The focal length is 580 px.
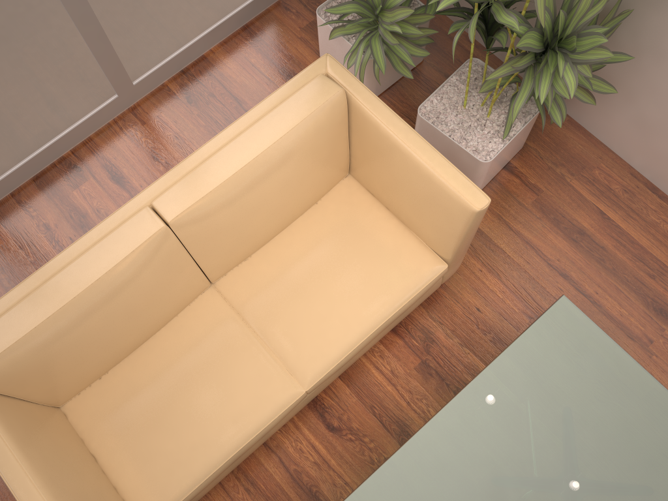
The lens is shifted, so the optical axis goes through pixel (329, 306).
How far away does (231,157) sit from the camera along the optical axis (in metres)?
2.01

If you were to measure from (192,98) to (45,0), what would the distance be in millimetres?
862

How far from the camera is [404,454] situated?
76.5 inches

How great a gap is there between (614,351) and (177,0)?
251cm

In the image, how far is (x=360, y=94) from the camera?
6.91 feet

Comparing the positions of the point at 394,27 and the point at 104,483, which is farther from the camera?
the point at 394,27

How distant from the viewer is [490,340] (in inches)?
103

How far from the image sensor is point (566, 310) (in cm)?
207

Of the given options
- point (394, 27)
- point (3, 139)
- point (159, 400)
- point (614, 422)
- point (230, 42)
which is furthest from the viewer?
point (230, 42)

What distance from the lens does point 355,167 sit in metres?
2.41

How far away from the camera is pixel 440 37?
3145 mm

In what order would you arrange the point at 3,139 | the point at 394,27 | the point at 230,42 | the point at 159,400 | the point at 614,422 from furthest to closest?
the point at 230,42 > the point at 3,139 > the point at 394,27 > the point at 159,400 > the point at 614,422

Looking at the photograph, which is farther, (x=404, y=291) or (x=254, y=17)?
(x=254, y=17)

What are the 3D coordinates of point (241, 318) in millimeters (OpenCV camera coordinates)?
(-354, 49, 2294)

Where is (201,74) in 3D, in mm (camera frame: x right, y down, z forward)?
(-695, -1261, 3134)

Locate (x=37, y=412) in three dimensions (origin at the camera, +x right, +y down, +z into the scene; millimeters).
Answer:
(-1042, 378, 2052)

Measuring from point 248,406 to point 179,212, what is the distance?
0.75 m

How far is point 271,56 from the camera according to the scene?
3152mm

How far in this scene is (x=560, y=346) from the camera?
2.03 metres

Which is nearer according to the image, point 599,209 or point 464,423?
point 464,423

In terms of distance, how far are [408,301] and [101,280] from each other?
1.13 meters

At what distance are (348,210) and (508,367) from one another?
908mm

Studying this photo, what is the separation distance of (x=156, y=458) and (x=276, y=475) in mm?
577
